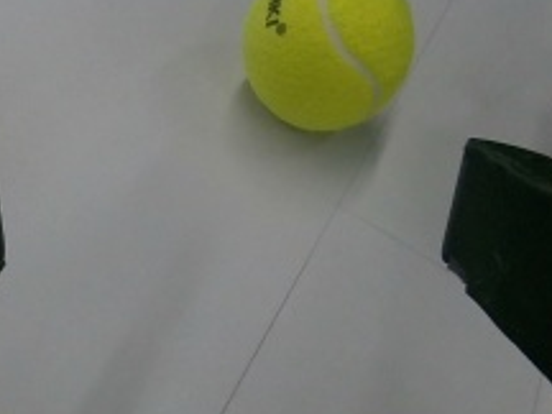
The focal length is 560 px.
The z-distance from the camera to the surface at (440,405) is 196 mm.
Judging by eye, the ball located at (330,42) is 198 mm from the camera.
Depth-wise, of the surface at (387,195) and the surface at (159,292), the nearer is the surface at (159,292).
Measured from the camera, the surface at (290,267) is 208 mm away.
Of the surface at (226,72) and the surface at (415,325), the one with the larger depth is the surface at (226,72).
The estimated distance from the surface at (440,405) to the ball located at (330,42) is 129 mm.
